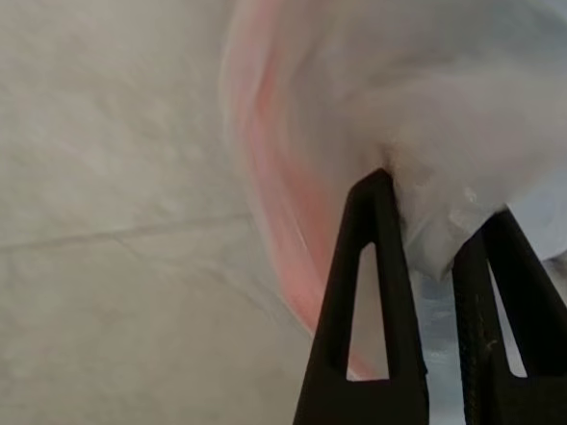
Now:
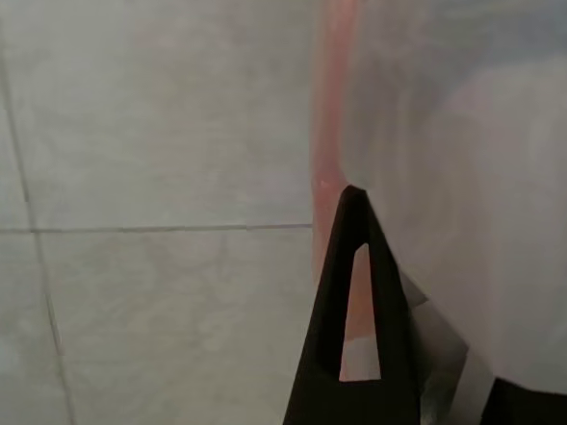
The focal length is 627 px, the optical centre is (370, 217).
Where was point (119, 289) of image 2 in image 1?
out of view
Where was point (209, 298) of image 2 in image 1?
[7, 324]
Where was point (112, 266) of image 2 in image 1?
out of view
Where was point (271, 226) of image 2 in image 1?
[60, 242]
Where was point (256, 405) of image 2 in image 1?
out of view
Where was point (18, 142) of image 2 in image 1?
out of view
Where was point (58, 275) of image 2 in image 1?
out of view
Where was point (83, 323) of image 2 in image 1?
out of view
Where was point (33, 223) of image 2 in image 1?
out of view
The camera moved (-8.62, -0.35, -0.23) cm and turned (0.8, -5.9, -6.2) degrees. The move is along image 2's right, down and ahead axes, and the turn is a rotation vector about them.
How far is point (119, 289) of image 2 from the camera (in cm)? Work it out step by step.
In image 1: out of view, so can't triangulate
Depth by eye ~ 40.5 cm
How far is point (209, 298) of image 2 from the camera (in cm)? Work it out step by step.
In image 1: (7, 324)
Lens distortion: small
Without the rotation = (7, 324) rotated by (-0.8, 5.9, 6.2) degrees = (79, 293)
Parallax in x = 79 - 209 = -130 px
Pixels from centre = 79 - 370 = -291 px
Depth = (focal length * move right - pixels from centre * move ahead) / parallax = (627 * (-8.62) - (-291) * (-0.23)) / (-130) = (-5404.74 - 66.93) / (-130) = -5471.67 / (-130) = 42.1 cm
